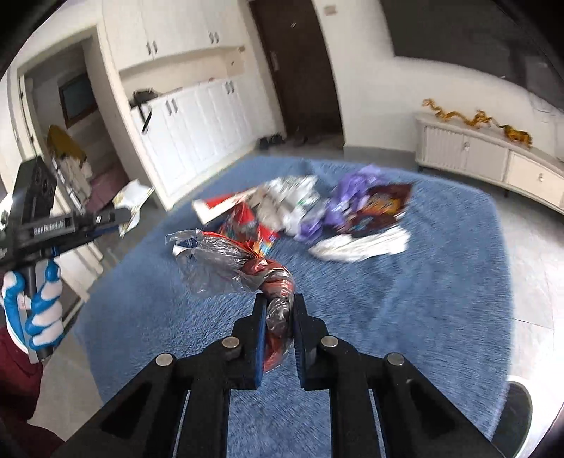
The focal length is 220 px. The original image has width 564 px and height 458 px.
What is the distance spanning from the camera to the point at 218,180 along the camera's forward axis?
530 mm

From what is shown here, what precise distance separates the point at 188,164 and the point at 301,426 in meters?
2.03

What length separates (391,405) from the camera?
0.159 feet

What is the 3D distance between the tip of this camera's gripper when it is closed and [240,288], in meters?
0.03

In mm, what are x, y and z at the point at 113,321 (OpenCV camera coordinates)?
(-263, 121, 255)

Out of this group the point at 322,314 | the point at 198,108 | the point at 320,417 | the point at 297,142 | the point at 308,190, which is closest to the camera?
the point at 320,417

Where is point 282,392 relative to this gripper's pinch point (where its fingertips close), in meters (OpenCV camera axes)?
(0.002, 0.089, 0.026)

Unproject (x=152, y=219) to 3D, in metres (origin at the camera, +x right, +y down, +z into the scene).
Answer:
(-1.132, -0.231, 1.706)

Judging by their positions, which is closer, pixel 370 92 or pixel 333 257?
pixel 333 257

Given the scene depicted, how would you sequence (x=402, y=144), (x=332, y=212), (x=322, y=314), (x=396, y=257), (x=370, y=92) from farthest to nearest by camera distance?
1. (x=402, y=144)
2. (x=370, y=92)
3. (x=332, y=212)
4. (x=396, y=257)
5. (x=322, y=314)

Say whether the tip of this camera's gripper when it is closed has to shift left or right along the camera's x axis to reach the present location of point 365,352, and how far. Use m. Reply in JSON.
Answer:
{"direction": "right", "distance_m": 0.075}

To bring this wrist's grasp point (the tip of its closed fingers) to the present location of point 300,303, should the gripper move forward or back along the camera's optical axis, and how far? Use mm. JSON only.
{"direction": "back", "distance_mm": 19}

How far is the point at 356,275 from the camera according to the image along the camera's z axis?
8.92 inches

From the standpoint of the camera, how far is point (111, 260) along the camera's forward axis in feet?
4.68

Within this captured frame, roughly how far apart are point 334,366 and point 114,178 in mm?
3562

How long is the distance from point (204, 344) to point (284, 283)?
14.5 cm

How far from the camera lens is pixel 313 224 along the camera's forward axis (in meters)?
0.28

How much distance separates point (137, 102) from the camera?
1.16 meters

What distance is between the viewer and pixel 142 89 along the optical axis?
4.123 feet

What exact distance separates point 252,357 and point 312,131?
2350 millimetres

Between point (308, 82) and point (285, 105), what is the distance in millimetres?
463

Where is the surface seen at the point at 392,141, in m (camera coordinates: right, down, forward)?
(0.854, -0.786, 1.334)

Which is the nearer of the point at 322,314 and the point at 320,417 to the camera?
the point at 320,417

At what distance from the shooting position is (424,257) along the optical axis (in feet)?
0.70

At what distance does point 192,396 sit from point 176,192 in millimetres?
1981

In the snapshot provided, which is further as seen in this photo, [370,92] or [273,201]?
[370,92]

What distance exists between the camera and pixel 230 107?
1894 millimetres
